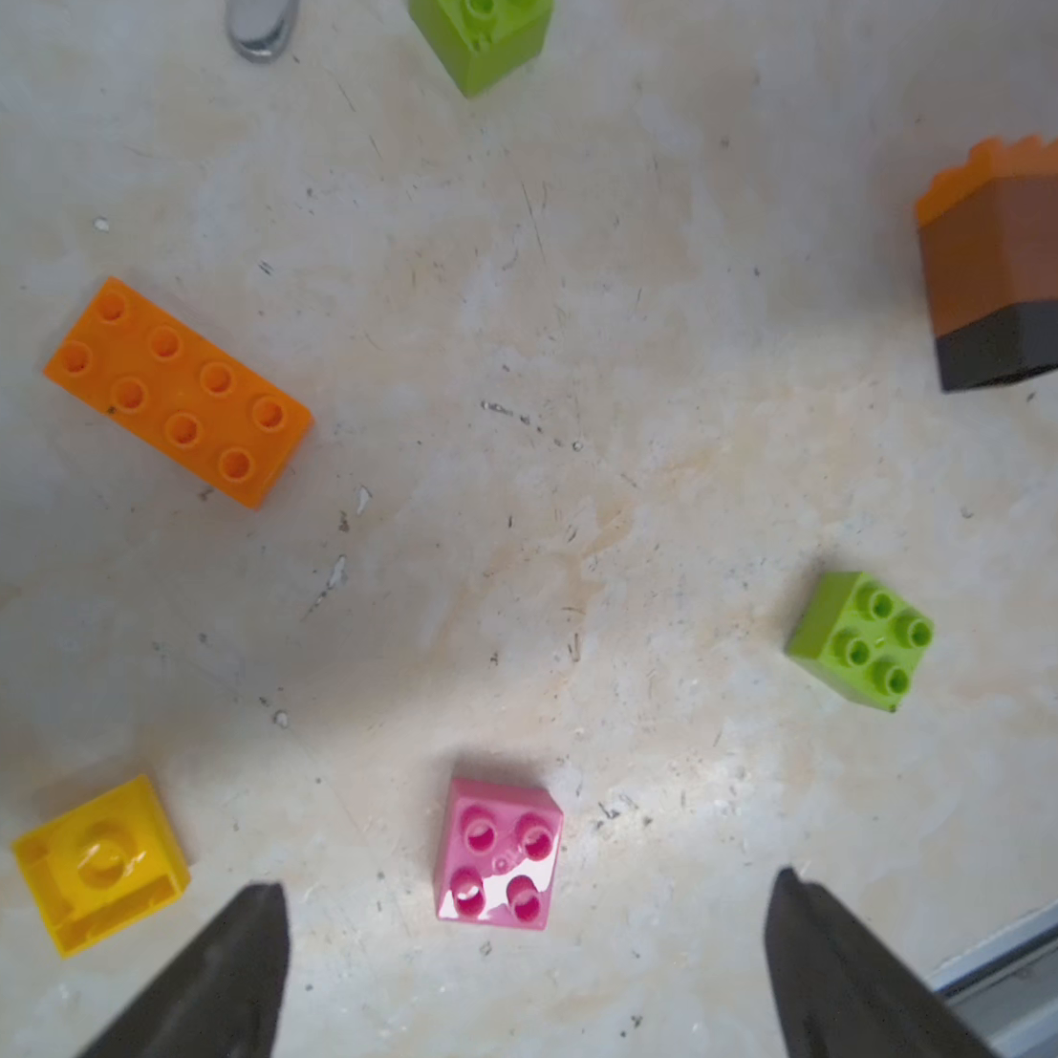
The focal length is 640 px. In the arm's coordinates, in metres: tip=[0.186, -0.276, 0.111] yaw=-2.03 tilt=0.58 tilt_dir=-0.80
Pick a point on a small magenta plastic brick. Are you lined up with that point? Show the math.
Small magenta plastic brick: at (500, 846)
Where the gripper would land: (440, 740)
Error right in the image ~ 0.015 m
Error up in the image ~ -0.023 m
Image right, in the arm's axes = (cos(yaw), sin(yaw)) = (cos(-2.03), sin(-2.03)) = (-0.443, -0.896)
Image up, in the arm's axes = (-sin(yaw), cos(yaw)) = (0.896, -0.443)
Move = error right * image right + error up * image up = 0.015 * (-0.443, -0.896) + (-0.023) * (0.896, -0.443) = (-0.027, -0.003) m
Target = tip + move = (0.186, -0.276) + (-0.027, -0.003) = (0.159, -0.279) m
Distance to move = sqrt((-0.027)**2 + (-0.003)**2) = 0.027 m
Lined up (within 0.02 m)? 0.027 >= 0.02, so no
